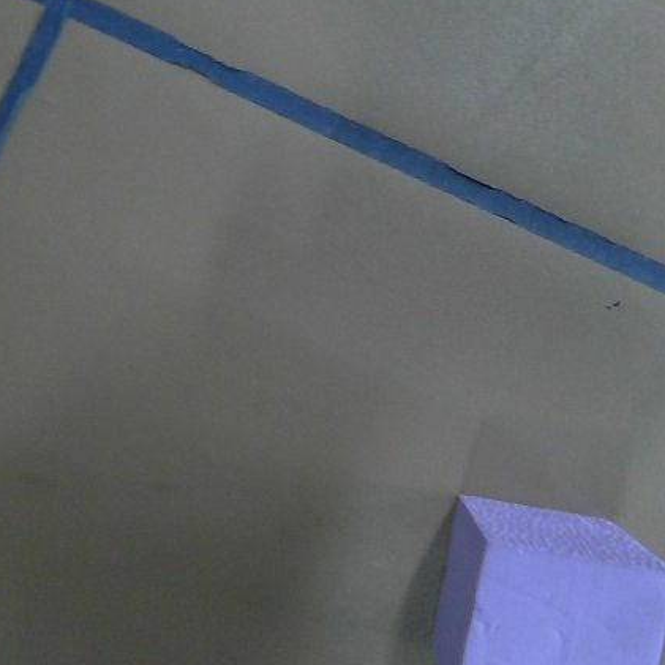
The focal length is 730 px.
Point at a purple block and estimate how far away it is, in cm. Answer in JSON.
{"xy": [555, 608], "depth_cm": 22.5}
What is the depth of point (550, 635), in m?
0.23
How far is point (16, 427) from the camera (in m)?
0.28
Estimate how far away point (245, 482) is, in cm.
28.4
